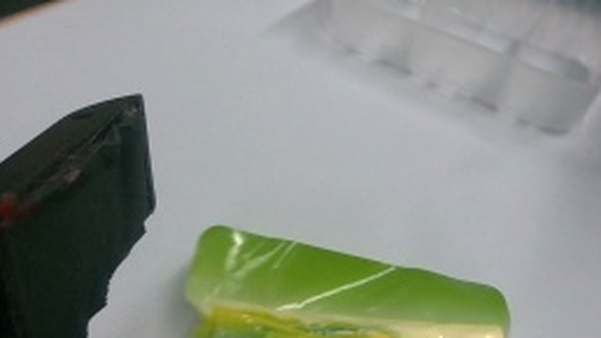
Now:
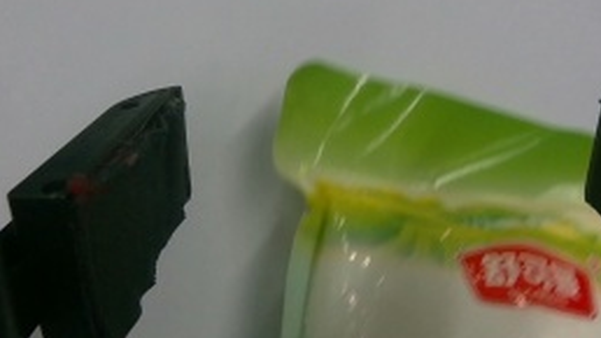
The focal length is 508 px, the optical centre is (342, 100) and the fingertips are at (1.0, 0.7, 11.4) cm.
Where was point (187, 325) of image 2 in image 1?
out of view
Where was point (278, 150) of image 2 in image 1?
[188, 287]
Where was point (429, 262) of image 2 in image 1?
out of view
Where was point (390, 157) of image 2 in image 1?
[267, 289]
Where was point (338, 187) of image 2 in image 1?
[227, 309]
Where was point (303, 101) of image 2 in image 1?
[207, 253]
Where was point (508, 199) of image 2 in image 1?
[350, 317]
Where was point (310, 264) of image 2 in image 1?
out of view
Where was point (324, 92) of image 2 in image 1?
[222, 245]
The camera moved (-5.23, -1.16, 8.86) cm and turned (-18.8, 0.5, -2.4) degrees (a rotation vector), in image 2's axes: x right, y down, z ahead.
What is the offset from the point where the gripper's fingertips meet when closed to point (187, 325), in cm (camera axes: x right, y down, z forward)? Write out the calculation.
In image 1: out of view, so can't triangulate
Depth by eye: about 13.9 cm
Right of the camera = (x - centre x) * depth / focal length = (187 - 342) * 13.9 / 508 = -4.2 cm
Down from the camera = (y - centre y) * depth / focal length = (325 - 100) * 13.9 / 508 = 6.2 cm
Offset = (right, down, depth) - fingertips = (-4.2, 6.2, 13.9) - (1.0, 0.7, 11.4) = (-5.2, 5.5, 2.5) cm
If I closed now, would that point be between the fingertips? no
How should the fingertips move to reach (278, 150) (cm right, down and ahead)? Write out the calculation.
In image 1: (188, 287)
Lens distortion: small
Corrected for the turn = (188, 287) rotated by (18.8, -0.5, 2.4) degrees = (189, 107)
Parallax in x = 189 - 278 = -89 px
Pixels from centre = 189 - 342 = -153 px
Depth = (focal length * move right - pixels from centre * move ahead) / parallax = (508 * (-5.23) - (-153) * 8.86) / (-89) = (-2656.84 - (-1355.58)) / (-89) = -1301.26 / (-89) = 14.6 cm
Right of the camera = (x - centre x) * depth / focal length = (278 - 342) * 14.6 / 508 = -1.8 cm
Down from the camera = (y - centre y) * depth / focal length = (150 - 100) * 14.6 / 508 = 1.4 cm
Offset = (right, down, depth) - fingertips = (-1.8, 1.4, 14.6) - (1.0, 0.7, 11.4) = (-2.8, 0.7, 3.2) cm
If I closed now, would that point be between the fingertips? no
